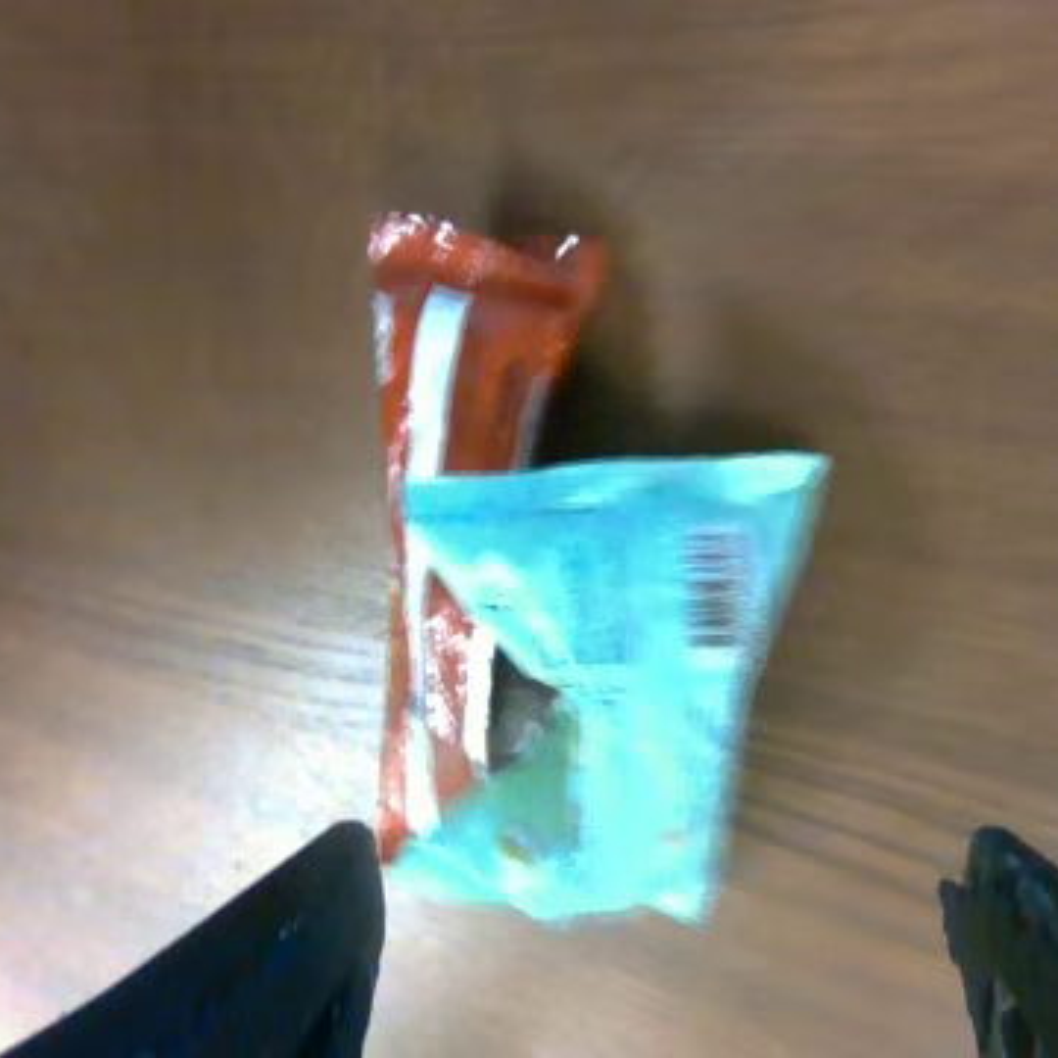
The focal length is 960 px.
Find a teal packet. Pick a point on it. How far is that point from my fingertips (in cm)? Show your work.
Where the fingertips would meet: pixel (662, 875), depth ≈ 9.5 cm
Teal packet: pixel (624, 559), depth ≈ 18.7 cm
Forward = object depth - fingertip depth = 18.7 - 9.5 = 9.2 cm
Right of the fingertips ≈ -0.8 cm
Down from the fingertips ≈ -2.8 cm
Total distance = √(forward² + right² + down²) = √(9.2² + (-0.8)² + (-2.8)²) = 9.6 cm
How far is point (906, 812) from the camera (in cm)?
22.5
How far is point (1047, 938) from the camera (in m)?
0.07
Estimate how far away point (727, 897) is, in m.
0.26
